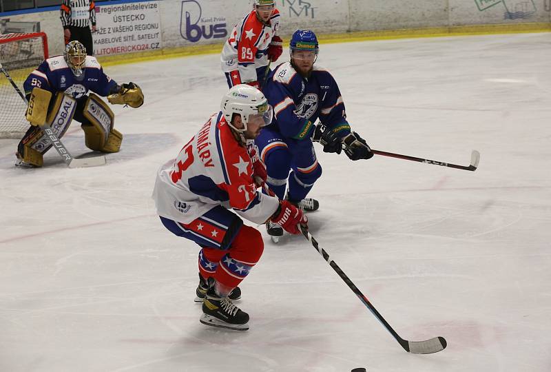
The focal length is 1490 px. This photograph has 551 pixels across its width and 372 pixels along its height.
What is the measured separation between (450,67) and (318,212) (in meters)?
9.16

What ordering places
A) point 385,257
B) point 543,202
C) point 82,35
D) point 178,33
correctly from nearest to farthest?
point 385,257 < point 543,202 < point 82,35 < point 178,33

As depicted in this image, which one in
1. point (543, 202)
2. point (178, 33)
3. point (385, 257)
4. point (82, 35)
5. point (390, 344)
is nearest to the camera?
point (390, 344)

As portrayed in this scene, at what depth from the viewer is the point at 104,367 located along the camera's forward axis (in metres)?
4.86

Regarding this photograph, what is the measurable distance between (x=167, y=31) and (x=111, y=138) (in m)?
10.2

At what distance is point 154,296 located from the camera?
235 inches

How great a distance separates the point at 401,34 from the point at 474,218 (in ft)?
51.9

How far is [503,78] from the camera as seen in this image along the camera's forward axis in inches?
592

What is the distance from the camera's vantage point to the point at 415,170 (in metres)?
9.27

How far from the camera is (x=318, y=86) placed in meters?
7.36

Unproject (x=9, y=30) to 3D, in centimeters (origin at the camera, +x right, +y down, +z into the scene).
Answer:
(-308, -180, 1722)

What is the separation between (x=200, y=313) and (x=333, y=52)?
15.1m

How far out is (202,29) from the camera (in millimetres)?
21859

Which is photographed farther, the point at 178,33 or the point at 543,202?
the point at 178,33

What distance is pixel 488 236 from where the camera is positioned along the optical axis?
696 cm

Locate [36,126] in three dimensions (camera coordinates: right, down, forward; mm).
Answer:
(-1680, -420, 10469)

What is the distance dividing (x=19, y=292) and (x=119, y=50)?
558 inches

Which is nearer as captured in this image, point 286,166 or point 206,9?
point 286,166

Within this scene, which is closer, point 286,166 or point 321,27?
point 286,166

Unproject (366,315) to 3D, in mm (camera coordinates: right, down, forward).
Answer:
(333, 474, 5430)

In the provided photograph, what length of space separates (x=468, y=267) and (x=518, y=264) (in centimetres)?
21

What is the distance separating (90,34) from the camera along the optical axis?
53.5 ft

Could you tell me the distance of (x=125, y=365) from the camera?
4875mm
